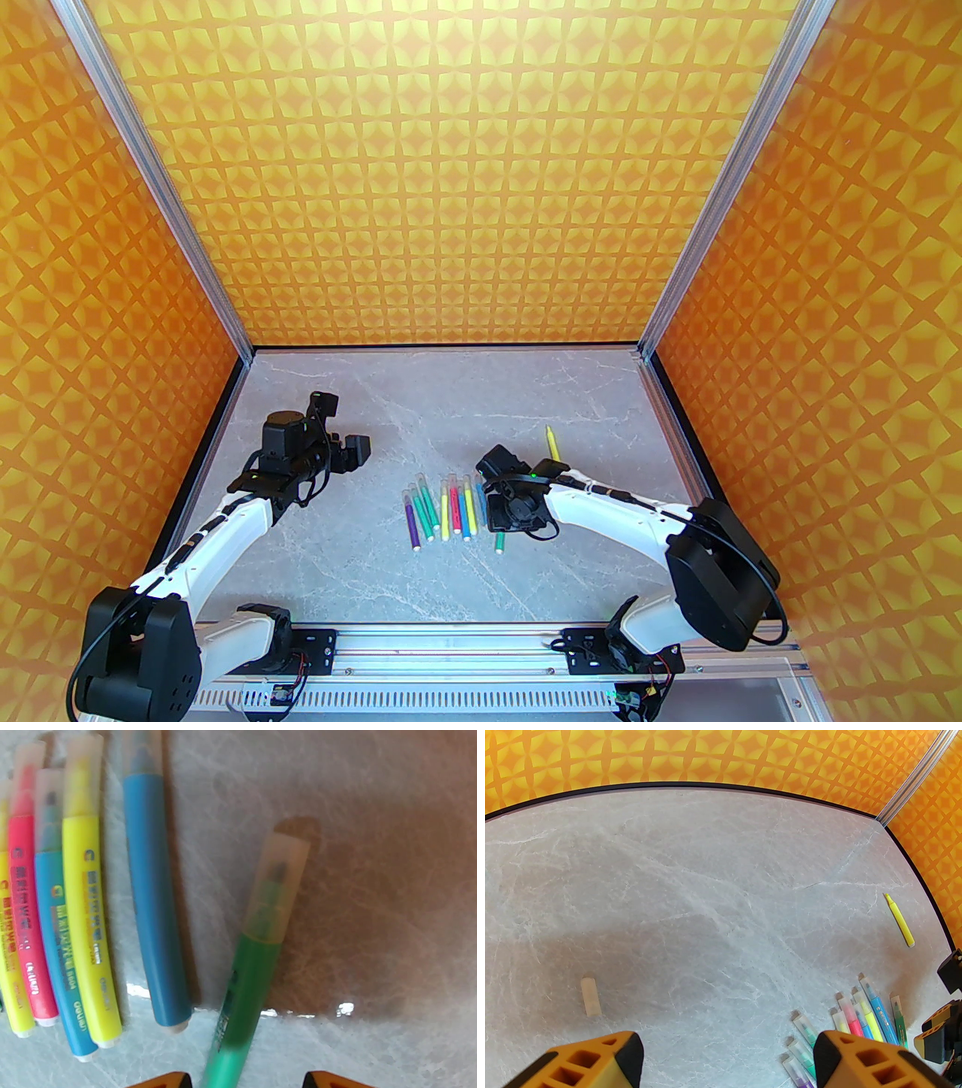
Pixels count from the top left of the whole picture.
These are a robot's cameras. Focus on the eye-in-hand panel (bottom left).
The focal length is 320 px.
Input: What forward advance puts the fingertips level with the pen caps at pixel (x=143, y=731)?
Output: 6.9 centimeters
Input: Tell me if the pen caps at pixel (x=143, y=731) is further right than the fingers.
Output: no
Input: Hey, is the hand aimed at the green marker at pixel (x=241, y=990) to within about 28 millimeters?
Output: yes
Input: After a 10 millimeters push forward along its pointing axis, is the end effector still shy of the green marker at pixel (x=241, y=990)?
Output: yes
